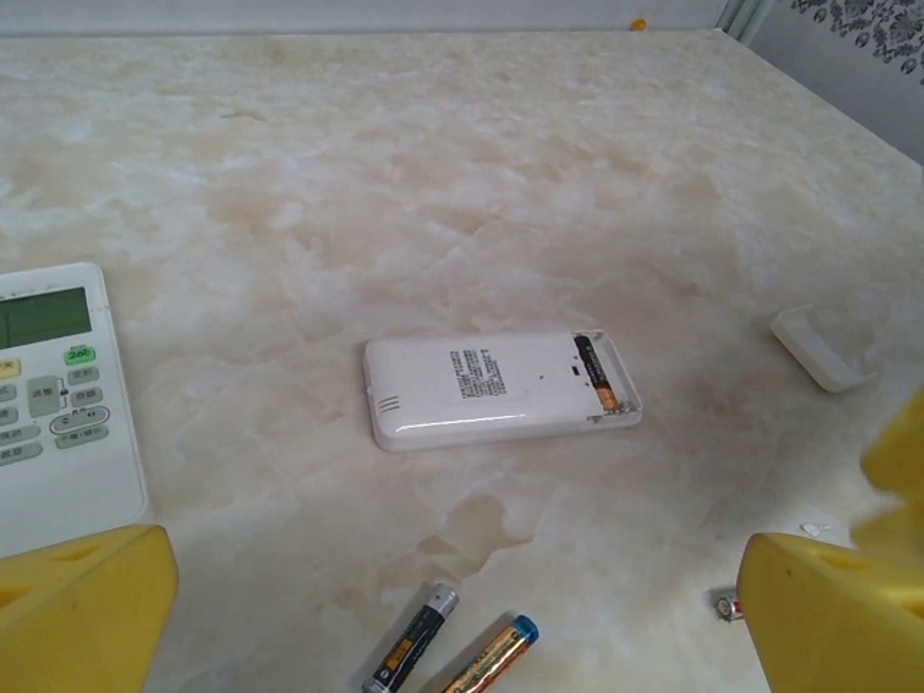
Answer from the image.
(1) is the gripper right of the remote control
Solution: No.
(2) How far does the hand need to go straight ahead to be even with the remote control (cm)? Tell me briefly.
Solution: 14.8 cm more.
